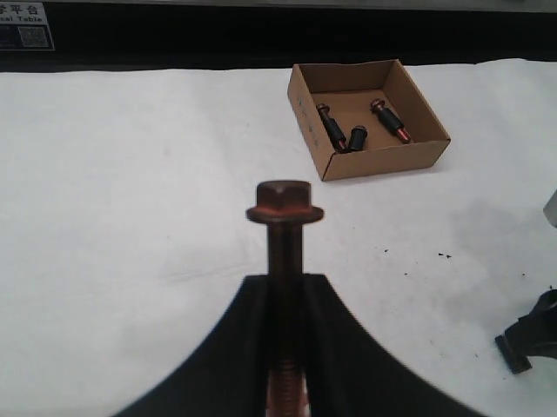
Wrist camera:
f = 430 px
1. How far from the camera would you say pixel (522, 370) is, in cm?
Pixel (522, 370) is at a depth of 38.8 centimeters.
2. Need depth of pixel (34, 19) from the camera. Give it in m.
In camera coordinates, pixel (34, 19) has a depth of 0.540 meters.
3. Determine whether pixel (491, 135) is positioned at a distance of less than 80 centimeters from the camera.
yes
